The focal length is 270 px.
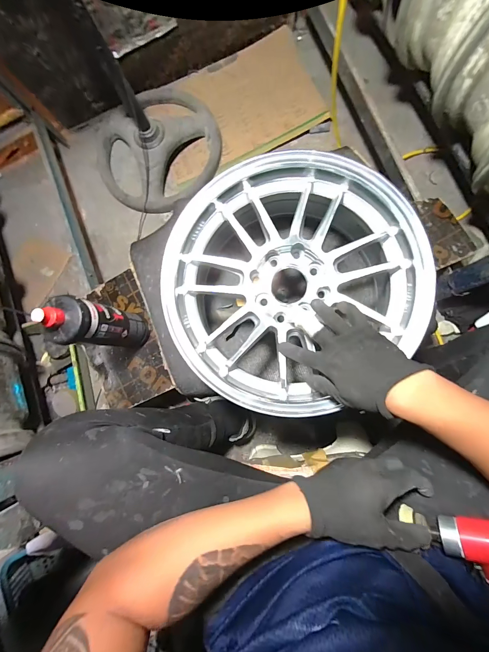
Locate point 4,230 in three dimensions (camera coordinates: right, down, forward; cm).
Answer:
(-85.4, -34.1, 97.2)

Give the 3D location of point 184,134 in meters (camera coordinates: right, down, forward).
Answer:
(-0.190, -0.606, 0.862)

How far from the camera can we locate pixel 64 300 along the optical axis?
439 millimetres

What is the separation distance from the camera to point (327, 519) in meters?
0.299

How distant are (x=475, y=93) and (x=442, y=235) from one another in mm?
246

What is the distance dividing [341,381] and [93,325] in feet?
1.317

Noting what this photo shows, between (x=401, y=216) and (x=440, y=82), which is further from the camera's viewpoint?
(x=440, y=82)

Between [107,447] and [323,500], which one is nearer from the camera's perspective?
[323,500]

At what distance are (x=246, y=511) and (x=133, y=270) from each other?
57.8 centimetres

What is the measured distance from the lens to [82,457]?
0.327m

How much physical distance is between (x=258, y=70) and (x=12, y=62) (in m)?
0.703

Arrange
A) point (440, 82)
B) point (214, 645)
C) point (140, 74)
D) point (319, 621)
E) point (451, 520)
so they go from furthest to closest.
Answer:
point (140, 74) → point (440, 82) → point (214, 645) → point (451, 520) → point (319, 621)

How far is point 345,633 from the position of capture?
0.250 meters

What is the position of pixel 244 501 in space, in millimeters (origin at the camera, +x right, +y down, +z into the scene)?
(0, 207, 321)

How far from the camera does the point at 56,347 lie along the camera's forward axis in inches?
32.35

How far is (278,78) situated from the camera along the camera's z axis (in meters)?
0.893

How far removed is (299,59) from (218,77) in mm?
268

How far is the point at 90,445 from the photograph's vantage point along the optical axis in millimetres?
338

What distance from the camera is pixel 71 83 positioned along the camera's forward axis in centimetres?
83.0

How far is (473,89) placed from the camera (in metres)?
0.494

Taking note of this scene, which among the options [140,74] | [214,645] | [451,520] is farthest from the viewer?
[140,74]

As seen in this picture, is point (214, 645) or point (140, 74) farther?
point (140, 74)

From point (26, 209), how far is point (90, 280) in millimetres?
497
